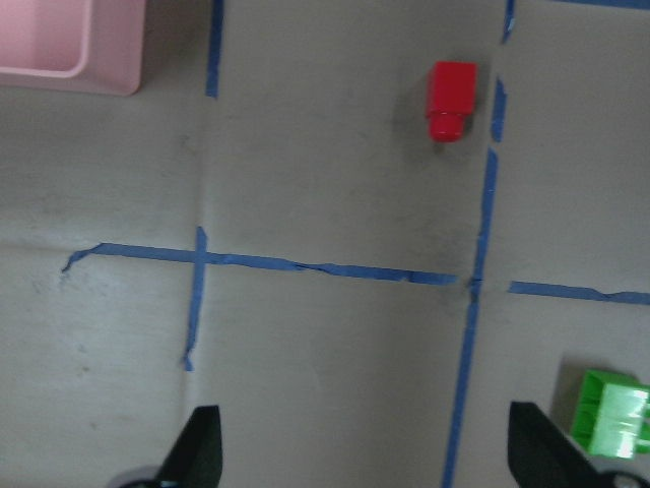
end-effector offset to the green block at x=610, y=427 ... 21.7 centimeters right; 11.4 centimeters down; 20.9 centimeters forward.
